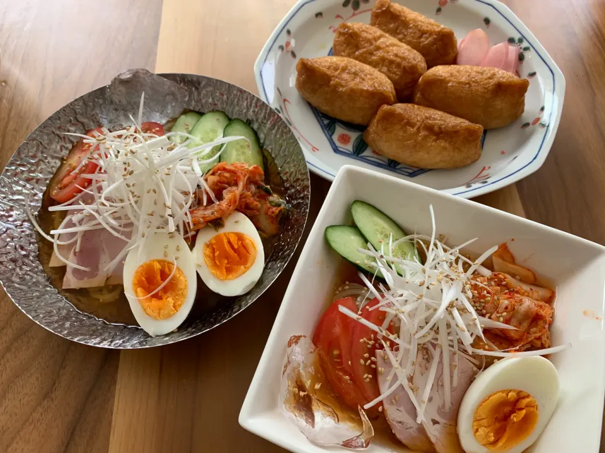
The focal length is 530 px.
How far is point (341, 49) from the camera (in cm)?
40.0
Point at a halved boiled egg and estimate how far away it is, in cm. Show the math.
Location: (161, 283)
Edges: (156, 335), (164, 233)
Apparent span = √((164 - 156)² + (335 - 233)²) = 102 px
Actual span ≈ 5.8 cm
Distance from the camera = focal length × actual span / apparent span = 530 × 5.8 / 102 = 30.1 cm
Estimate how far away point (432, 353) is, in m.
0.247
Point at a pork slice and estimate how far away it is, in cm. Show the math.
Location: (69, 235)
Edges: (53, 267), (87, 193)
Apparent span = √((87 - 53)² + (267 - 193)²) = 81 px
Actual span ≈ 4.9 cm
Distance from the camera = focal length × actual span / apparent span = 530 × 4.9 / 81 = 32.1 cm
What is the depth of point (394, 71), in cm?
38.3
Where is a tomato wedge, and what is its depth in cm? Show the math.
Location: (338, 350)
Edges: (332, 304), (347, 404)
Apparent span = √((347 - 332)² + (404 - 304)²) = 101 px
Actual span ≈ 4.9 cm
Distance from the camera = focal length × actual span / apparent span = 530 × 4.9 / 101 = 25.7 cm
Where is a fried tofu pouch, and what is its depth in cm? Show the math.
Location: (424, 136)
Edges: (367, 128), (479, 146)
Apparent span = √((479 - 367)² + (146 - 128)²) = 113 px
Actual span ≈ 7.6 cm
Distance from the camera = focal length × actual span / apparent span = 530 × 7.6 / 113 = 35.6 cm
